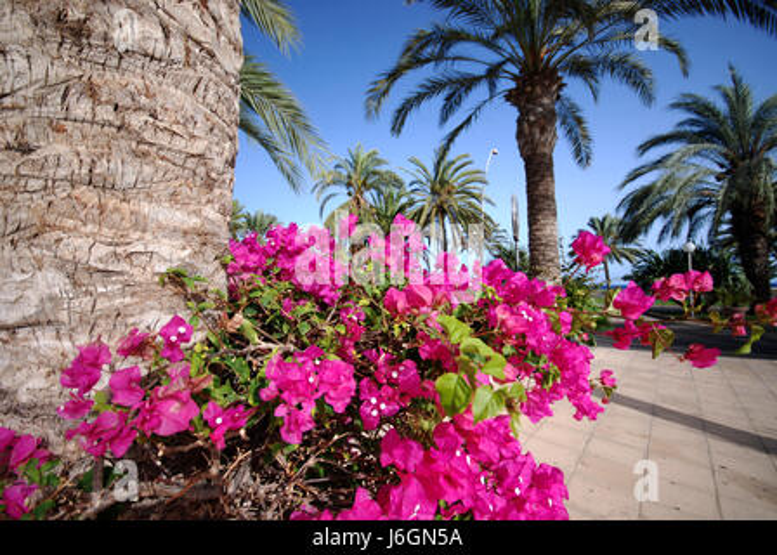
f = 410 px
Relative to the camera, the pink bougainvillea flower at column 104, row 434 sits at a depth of 35.0cm.
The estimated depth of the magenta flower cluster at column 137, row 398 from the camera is 35.3cm.
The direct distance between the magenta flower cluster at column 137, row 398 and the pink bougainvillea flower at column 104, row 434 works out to 4.0cm.
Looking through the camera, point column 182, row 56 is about 50.8cm away.
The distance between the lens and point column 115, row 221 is 46.0cm.
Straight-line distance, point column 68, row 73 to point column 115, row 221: 16.8cm.
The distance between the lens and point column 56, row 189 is 44.1cm.
